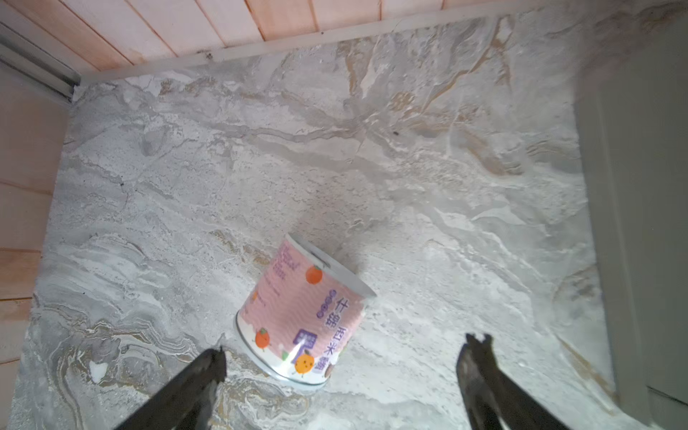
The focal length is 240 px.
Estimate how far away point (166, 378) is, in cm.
21.8
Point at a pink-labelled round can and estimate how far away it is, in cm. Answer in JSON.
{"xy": [299, 317], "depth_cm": 13.5}
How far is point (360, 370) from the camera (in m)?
0.191
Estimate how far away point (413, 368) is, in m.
0.184
